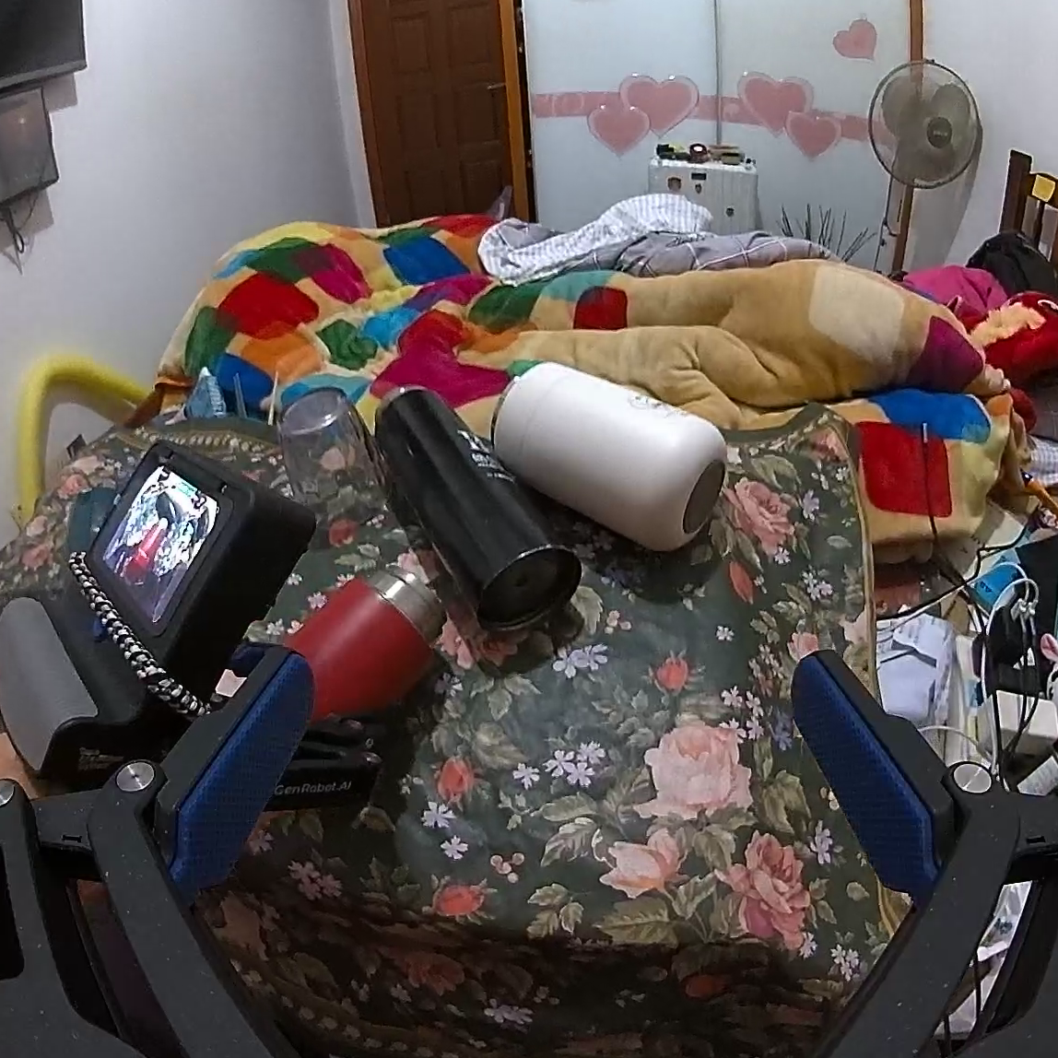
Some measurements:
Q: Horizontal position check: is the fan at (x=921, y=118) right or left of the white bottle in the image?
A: Right
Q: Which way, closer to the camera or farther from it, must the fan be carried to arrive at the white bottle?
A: Closer
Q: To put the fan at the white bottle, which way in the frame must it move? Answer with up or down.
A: Down
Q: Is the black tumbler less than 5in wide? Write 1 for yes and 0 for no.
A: 1
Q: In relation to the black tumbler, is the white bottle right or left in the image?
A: Right
